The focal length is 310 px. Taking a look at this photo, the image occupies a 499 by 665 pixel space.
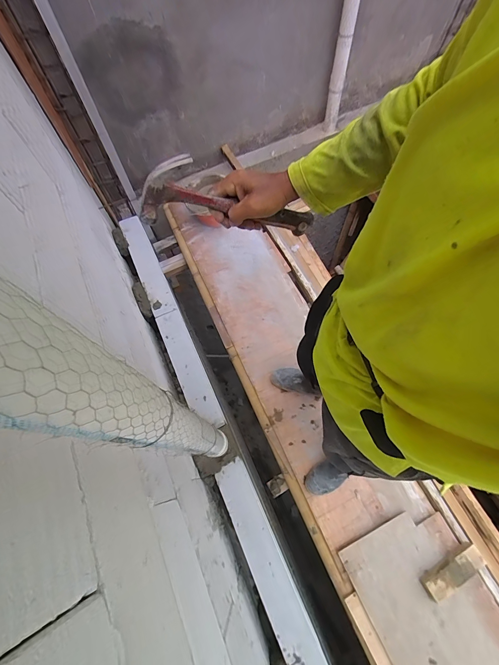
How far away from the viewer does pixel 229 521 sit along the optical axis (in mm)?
1153

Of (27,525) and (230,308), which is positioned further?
(230,308)

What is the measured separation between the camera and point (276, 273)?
148.0cm

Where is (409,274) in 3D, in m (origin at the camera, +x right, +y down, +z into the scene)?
(0.113, -0.041, 0.216)

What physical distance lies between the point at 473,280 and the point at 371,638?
1.306m

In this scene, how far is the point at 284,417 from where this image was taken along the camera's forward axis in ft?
4.016

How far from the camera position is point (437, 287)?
0.633ft

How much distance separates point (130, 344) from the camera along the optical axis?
1.040 metres

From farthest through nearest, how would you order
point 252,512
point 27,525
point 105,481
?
point 252,512, point 105,481, point 27,525

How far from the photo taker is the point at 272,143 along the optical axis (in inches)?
76.79

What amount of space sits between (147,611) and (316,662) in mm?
799

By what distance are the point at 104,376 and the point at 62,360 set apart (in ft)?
0.166

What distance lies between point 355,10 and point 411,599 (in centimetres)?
246.2

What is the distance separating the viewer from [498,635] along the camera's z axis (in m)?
0.990

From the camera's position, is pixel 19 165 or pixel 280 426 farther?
pixel 280 426

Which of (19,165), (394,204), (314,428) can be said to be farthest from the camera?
(314,428)

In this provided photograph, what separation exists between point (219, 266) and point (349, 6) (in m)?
1.379

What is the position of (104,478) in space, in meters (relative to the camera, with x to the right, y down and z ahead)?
(-0.205, 0.207, 0.435)

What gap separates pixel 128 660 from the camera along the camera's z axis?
12.69 inches

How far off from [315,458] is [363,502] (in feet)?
0.745

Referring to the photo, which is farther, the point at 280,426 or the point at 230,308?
the point at 230,308

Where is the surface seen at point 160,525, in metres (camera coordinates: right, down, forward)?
(-0.164, 0.354, 0.563)

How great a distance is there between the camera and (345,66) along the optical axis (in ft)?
5.513
